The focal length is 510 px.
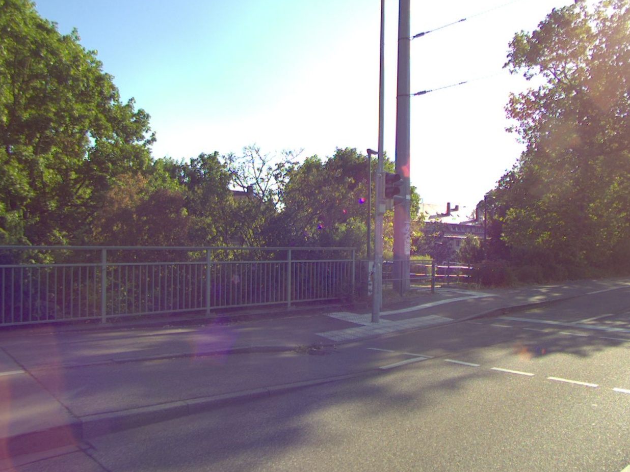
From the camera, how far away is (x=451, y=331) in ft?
32.7

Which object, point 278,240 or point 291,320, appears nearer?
point 291,320

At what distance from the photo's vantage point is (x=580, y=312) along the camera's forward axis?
512 inches

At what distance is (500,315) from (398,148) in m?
5.60

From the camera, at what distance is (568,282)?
20.0m

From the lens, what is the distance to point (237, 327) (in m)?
9.24

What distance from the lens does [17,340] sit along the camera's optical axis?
6.74 m

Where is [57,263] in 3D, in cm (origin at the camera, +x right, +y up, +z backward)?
(-498, -51, -936)

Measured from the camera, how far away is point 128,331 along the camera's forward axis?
8.05 m

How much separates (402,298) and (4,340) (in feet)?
32.6

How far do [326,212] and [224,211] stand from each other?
266 cm

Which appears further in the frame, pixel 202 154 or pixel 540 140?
pixel 202 154

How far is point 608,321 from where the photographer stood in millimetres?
11419

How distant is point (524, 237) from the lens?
26.6 meters

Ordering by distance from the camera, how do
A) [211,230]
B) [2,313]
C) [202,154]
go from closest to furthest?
[2,313] → [211,230] → [202,154]

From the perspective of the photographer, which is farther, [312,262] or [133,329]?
[312,262]

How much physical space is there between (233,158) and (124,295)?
15.7 ft

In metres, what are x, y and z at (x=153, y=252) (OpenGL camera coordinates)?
(-3.34, -0.32, -10.18)

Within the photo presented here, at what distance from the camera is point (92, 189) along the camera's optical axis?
14579 mm

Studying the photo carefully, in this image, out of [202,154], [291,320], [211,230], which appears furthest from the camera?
[202,154]

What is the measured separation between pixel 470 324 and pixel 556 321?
194cm

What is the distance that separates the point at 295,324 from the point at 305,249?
286 cm

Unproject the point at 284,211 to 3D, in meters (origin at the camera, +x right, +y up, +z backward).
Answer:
(-0.77, 0.60, -12.49)
